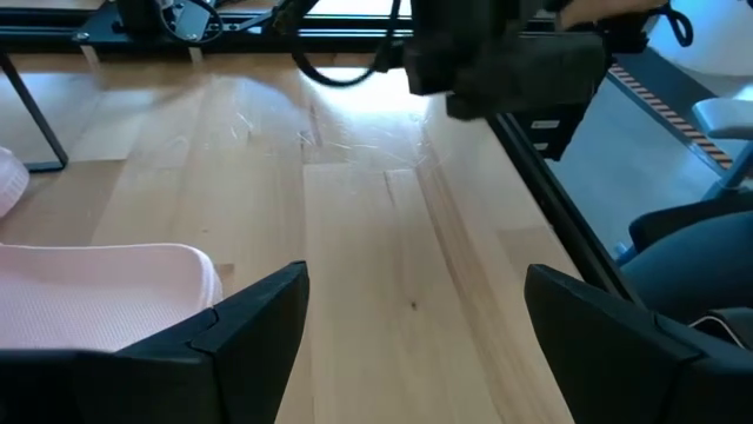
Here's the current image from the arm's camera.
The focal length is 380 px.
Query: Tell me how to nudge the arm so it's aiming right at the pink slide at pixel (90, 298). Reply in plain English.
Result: Just 18.4 centimeters to the left and 6.8 centimeters down.
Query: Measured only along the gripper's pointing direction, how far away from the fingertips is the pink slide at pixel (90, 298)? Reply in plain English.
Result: 9.8 centimeters or so.
